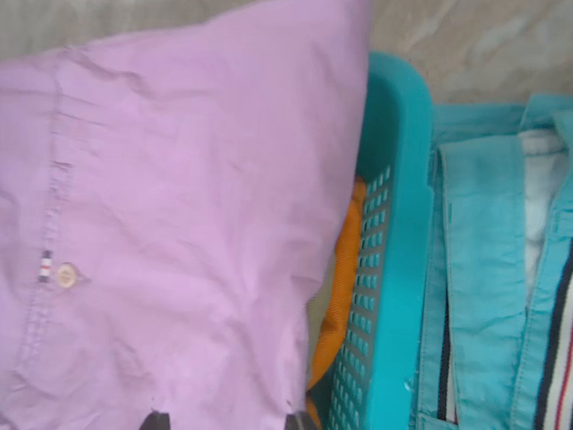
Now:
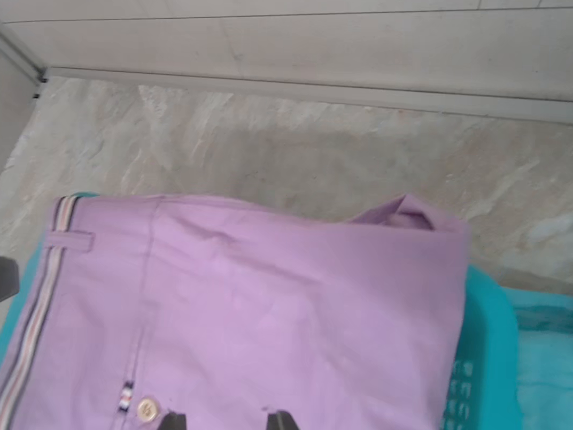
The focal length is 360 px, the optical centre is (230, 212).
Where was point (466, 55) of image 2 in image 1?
out of view
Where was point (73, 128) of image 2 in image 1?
out of view
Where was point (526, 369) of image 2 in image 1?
[458, 176]
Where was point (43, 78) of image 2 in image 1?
out of view
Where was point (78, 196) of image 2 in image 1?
out of view
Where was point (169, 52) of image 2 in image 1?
out of view
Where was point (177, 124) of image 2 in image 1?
[103, 4]
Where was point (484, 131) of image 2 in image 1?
out of view
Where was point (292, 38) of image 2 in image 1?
out of view
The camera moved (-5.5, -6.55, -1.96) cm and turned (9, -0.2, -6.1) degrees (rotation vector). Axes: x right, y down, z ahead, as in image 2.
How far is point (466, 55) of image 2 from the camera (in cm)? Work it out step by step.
Same point in image 1: out of view, so can't triangulate
Depth by eye ≈ 30.6 cm
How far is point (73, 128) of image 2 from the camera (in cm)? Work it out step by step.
Same point in image 1: out of view, so can't triangulate
Depth by eye ≈ 54.8 cm
